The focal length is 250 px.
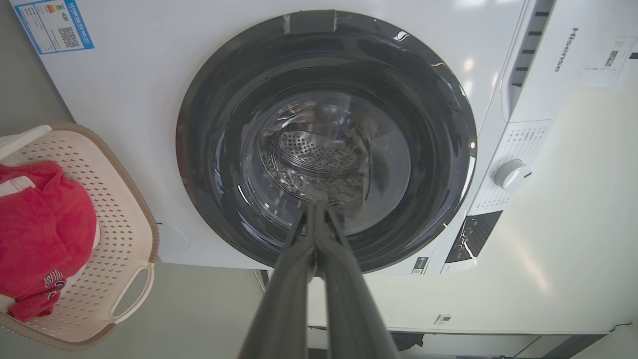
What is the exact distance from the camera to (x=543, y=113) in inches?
13.59

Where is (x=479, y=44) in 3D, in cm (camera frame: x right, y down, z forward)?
(20.8, -16.2, 30.0)

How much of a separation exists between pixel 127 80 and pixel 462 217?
0.636 meters

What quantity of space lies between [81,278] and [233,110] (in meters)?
0.408

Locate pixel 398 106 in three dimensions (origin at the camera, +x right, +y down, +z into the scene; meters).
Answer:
(0.118, -0.093, 0.347)

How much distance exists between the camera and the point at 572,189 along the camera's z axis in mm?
462

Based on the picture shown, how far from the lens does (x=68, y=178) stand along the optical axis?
1.221 ft

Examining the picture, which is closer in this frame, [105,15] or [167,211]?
[105,15]

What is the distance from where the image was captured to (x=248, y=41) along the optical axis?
0.301m

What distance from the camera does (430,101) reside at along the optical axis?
326mm

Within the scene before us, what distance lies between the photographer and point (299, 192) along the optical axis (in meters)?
0.483

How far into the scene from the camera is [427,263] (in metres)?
0.548

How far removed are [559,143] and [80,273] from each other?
89.1 centimetres

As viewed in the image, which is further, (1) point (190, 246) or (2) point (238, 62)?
(1) point (190, 246)

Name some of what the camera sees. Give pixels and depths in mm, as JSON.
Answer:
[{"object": "basket", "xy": [124, 209], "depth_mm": 429}]

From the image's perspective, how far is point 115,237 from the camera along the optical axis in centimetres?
43.8

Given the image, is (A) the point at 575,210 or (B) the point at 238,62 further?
(A) the point at 575,210

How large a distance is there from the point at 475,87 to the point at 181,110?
0.423 m
